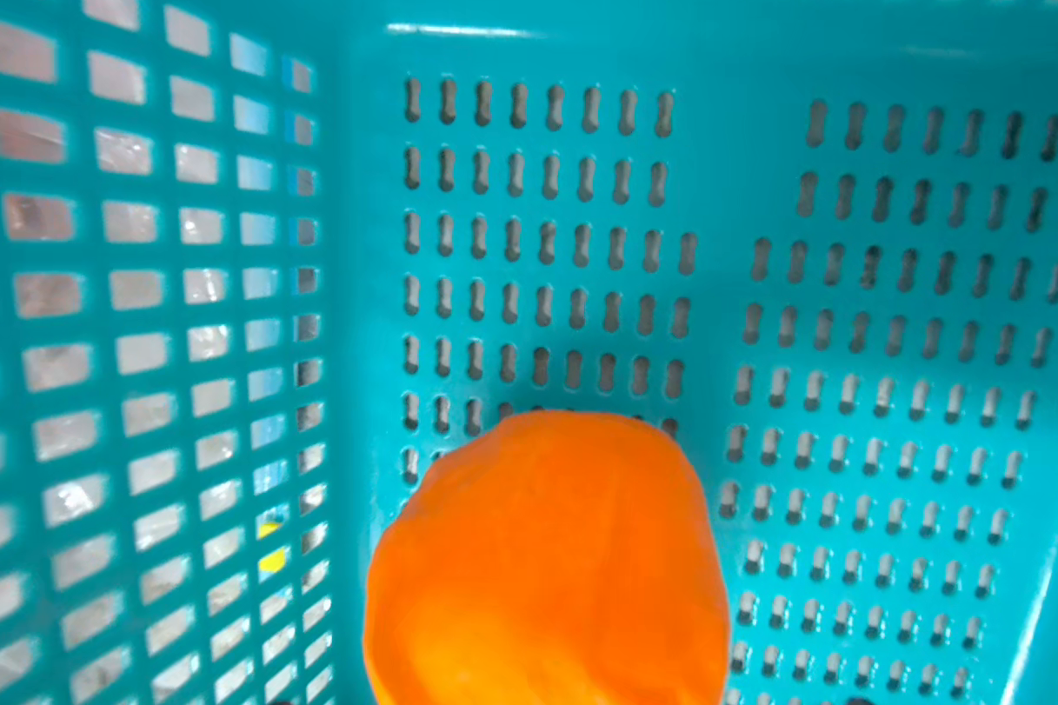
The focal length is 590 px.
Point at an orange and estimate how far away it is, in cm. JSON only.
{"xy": [544, 643], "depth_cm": 9.6}
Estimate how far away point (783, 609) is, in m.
0.17
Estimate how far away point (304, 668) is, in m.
0.17
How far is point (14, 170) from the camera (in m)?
0.09
